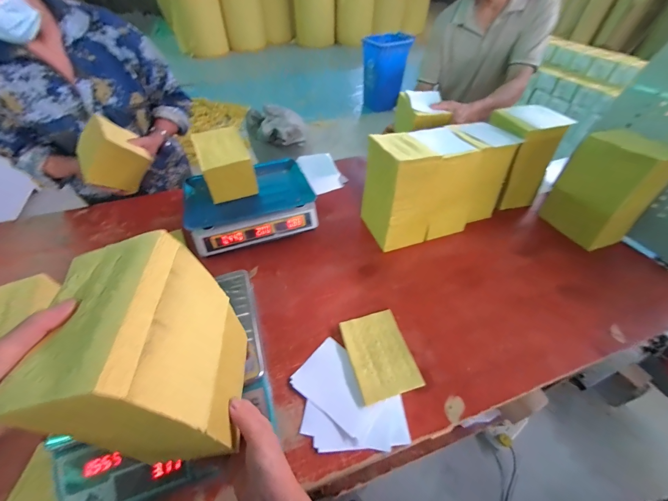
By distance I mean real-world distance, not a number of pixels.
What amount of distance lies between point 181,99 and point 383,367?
1.056 metres

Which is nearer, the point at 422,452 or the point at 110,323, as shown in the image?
the point at 110,323

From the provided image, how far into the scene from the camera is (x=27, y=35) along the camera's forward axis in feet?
2.189

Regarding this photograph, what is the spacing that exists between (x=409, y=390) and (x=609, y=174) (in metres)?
0.654

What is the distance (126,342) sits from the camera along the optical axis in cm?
22.6

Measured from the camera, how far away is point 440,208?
0.714 metres

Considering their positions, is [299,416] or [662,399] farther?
[662,399]

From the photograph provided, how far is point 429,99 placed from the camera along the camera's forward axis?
2.886 ft

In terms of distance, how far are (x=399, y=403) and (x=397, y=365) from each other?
0.064m

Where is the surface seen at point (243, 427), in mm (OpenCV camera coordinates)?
(-111, 218, 345)

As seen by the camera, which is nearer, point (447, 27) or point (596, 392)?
point (447, 27)

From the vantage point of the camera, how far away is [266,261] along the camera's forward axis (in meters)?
0.713

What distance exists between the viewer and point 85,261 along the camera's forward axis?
30.3cm

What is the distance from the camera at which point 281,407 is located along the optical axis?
1.615 feet

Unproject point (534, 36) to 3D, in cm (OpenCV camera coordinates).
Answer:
(65.6, -69.9, 91.8)

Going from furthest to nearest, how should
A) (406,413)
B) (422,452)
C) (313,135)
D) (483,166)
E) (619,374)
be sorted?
1. (313,135)
2. (619,374)
3. (422,452)
4. (483,166)
5. (406,413)

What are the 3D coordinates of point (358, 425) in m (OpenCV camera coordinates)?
(0.040, 0.292, 0.468)

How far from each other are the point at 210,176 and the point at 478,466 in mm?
1449

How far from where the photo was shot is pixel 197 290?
32.8cm

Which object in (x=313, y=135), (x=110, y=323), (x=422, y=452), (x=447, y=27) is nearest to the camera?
(x=110, y=323)

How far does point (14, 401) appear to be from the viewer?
212mm

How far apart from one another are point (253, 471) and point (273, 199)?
585mm

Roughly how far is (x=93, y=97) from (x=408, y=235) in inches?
37.97
